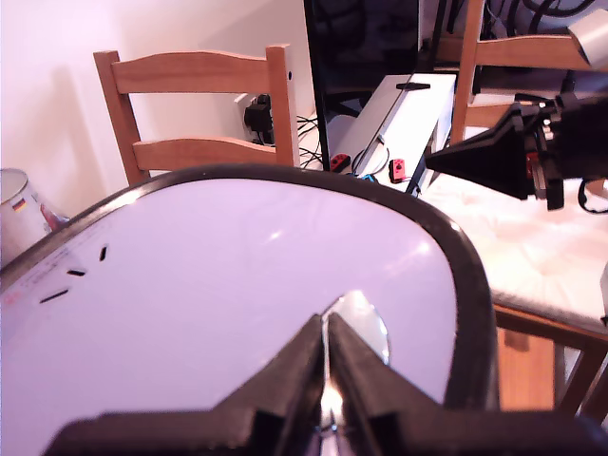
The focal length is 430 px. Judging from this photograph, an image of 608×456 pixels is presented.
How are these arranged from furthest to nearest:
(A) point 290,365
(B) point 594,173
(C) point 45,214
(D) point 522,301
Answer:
(D) point 522,301 > (C) point 45,214 > (B) point 594,173 > (A) point 290,365

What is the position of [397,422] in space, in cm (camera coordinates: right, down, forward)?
(1.2, 2.6, 5.7)

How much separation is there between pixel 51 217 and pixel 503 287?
0.677 meters

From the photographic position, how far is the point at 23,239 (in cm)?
48.7

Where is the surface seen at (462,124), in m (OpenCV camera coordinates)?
(0.359, -0.236, 1.004)

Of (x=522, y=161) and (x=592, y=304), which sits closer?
(x=522, y=161)

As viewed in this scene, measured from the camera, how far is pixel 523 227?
2.765 ft

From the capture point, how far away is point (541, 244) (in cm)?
79.9

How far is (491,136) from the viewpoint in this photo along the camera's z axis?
13.69 inches

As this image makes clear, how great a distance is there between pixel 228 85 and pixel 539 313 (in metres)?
0.616

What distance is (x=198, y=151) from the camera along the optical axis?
709 mm

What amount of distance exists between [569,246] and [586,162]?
0.551m

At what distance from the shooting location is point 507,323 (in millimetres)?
718

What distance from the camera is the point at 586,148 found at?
30.9 centimetres

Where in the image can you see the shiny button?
[360, 324]

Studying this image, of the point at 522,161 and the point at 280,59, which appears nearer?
the point at 522,161

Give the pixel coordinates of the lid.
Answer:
(237,275)

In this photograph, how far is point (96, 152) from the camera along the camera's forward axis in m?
0.796

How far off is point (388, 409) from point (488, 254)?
785mm
